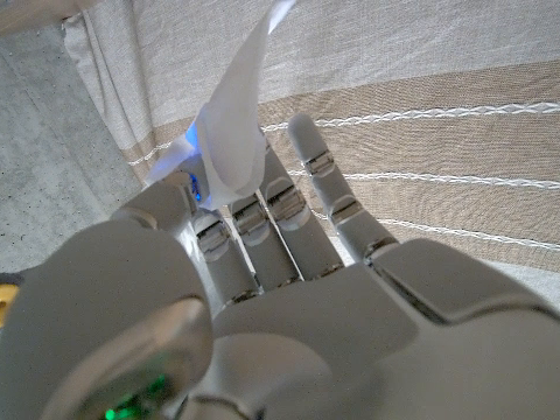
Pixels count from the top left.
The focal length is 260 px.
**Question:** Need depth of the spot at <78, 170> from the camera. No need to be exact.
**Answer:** ~768mm

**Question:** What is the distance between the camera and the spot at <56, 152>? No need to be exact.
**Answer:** ~707mm

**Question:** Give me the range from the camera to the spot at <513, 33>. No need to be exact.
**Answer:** ~363mm

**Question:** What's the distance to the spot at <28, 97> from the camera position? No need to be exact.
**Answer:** ~635mm

